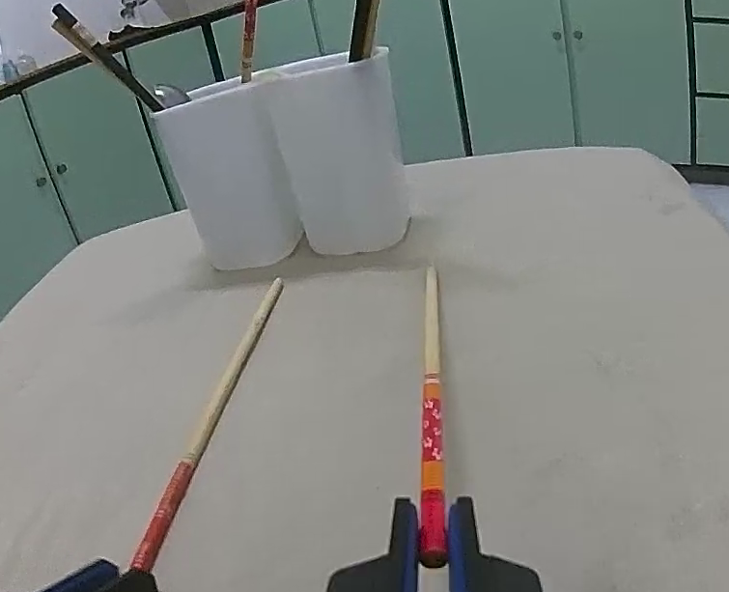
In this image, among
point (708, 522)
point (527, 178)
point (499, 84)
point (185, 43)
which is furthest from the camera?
point (185, 43)

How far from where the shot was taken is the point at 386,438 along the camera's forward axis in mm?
226

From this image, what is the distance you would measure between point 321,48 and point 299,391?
6.279 ft

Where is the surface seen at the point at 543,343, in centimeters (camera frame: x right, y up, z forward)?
(7.9, -2.0, 25.6)

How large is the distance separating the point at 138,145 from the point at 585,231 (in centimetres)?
180.0

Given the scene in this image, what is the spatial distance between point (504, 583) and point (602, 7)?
1.778 m

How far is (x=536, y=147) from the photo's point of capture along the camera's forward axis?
1.811m

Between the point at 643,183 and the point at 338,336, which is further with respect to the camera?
the point at 643,183

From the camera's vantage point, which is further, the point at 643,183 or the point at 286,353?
the point at 643,183

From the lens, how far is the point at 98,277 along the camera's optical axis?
0.477 m

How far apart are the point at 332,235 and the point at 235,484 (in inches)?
7.72

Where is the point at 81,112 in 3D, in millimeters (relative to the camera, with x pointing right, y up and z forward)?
(-866, 576, 1605)

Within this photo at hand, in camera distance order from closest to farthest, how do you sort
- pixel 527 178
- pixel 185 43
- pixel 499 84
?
1. pixel 527 178
2. pixel 499 84
3. pixel 185 43

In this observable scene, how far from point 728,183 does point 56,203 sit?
200.3 centimetres

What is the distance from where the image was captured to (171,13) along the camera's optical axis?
8.342ft

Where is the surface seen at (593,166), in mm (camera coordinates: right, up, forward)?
(177, 106, 437)

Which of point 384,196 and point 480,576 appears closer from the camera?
point 480,576

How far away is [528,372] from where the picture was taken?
0.788ft

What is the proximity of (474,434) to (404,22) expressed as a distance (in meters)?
1.821

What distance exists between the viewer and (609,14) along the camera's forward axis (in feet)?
4.852

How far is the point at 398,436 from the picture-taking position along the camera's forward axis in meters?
0.225

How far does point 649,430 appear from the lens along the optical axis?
19.4 cm

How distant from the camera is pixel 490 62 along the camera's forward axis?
1725mm
